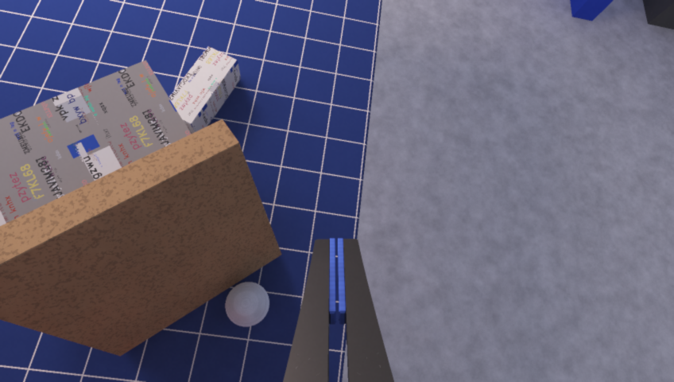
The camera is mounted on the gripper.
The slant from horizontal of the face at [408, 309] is 0 degrees.
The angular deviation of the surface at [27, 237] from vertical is 74 degrees.
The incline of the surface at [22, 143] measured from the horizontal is 0 degrees.
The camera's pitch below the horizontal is 69 degrees.
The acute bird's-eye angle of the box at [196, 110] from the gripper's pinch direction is 64 degrees.
